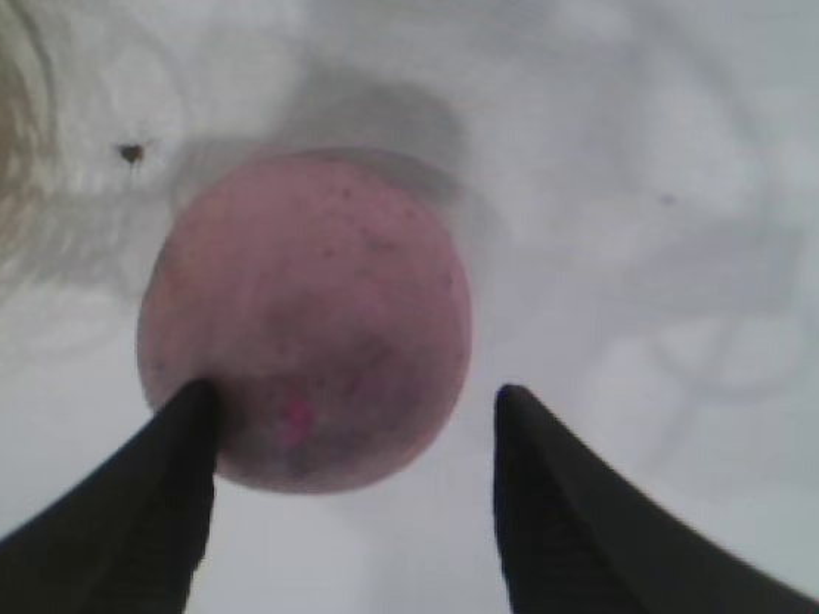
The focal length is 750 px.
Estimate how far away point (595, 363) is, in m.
0.165
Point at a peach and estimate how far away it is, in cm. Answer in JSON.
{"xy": [304, 313], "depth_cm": 11.8}
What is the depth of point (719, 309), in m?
0.156
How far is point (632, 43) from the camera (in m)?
0.135
